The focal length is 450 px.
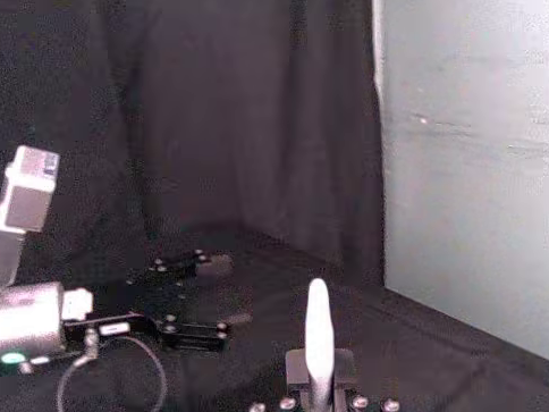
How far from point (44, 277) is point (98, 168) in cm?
19.9

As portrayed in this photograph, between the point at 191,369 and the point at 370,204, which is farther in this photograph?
the point at 370,204

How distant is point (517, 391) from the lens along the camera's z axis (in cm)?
41.0

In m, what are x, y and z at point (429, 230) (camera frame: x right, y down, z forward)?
(0.309, 0.050, 0.881)

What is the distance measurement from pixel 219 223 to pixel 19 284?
14.32 inches

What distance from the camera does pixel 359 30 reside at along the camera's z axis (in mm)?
831

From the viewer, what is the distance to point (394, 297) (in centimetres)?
58.3

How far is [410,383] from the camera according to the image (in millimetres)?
436

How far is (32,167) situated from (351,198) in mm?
714

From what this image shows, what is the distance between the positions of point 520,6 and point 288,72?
1.314 ft

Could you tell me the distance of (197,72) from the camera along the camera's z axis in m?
0.802

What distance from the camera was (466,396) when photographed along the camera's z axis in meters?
0.411

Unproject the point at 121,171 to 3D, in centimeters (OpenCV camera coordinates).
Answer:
(-26.8, -6.0, 79.4)

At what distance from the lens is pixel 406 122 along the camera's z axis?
86.3 centimetres

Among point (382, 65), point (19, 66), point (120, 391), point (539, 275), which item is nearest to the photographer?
point (120, 391)

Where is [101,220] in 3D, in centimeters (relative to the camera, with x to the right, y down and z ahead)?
(-30.7, 2.6, 80.2)

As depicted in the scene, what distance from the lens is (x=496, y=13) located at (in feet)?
2.211

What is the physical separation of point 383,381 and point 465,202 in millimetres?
470

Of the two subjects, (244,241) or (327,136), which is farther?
(327,136)

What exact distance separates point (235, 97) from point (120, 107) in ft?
0.679

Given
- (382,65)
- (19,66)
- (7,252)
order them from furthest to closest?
(382,65)
(19,66)
(7,252)

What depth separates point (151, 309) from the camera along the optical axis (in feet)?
1.257

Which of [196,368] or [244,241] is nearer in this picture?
[196,368]
